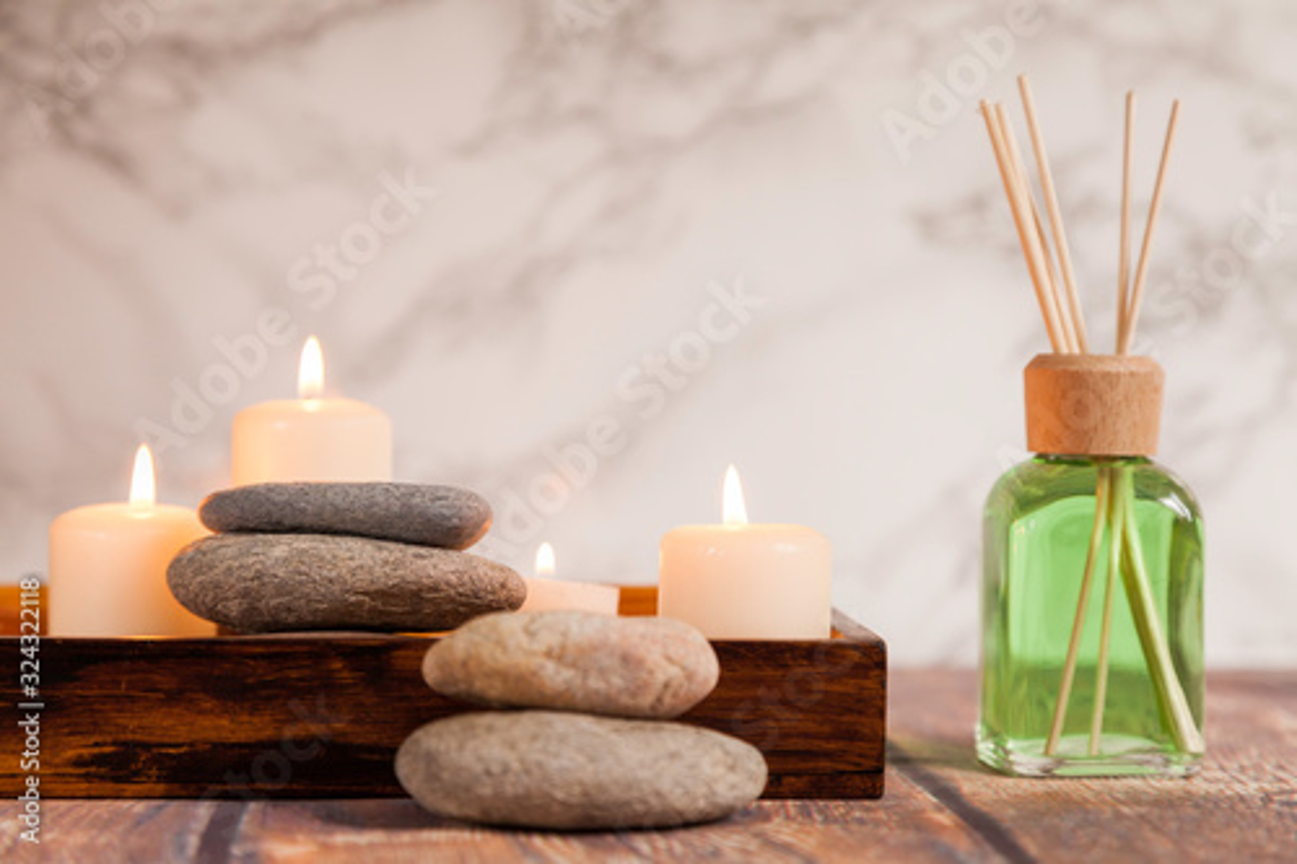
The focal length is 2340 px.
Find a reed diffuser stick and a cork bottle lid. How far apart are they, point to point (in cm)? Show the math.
Reed diffuser stick: at (1080, 616), depth ≈ 71.5 cm
Cork bottle lid: at (1093, 406), depth ≈ 71.3 cm
Offset across the image ≈ 6.4 cm
Depth offset = 71.5 − 71.3 = 0.2 cm
Total distance = √(offset across the image² + depth offset²) = √(6.4² + 0.2²) = 6.4 cm
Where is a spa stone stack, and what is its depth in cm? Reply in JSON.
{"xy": [577, 727], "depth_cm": 64.1}
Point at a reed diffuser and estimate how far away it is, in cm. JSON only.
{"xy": [1088, 525], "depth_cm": 72.7}
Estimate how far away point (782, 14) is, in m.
0.953
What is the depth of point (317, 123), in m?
0.939
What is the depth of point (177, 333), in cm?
93.9
